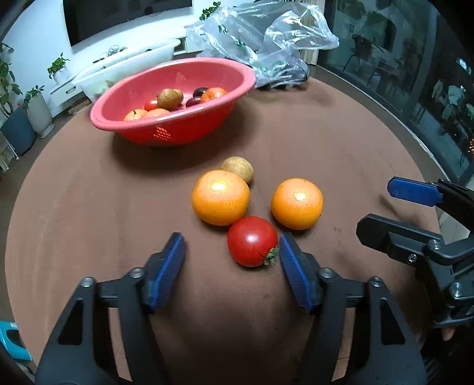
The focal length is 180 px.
[request] Test: the red tomato width greater than 1cm? (Y/N)
[reply] Y
[request] Between the red colander basin and the red tomato, what's closest to the camera?
[reply] the red tomato
[request] camera to the counter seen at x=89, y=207 distance pls
(Unit: cm)
[reply] 14.2cm
[request] Checking: how far is the small brown fruit from my camera right now (cm)?
[reply] 13.7cm
[request] How long would a straight line from the red tomato seen at x=252, y=240 to the red colander basin seen at x=178, y=130 be (cm)?
[reply] 11.2cm
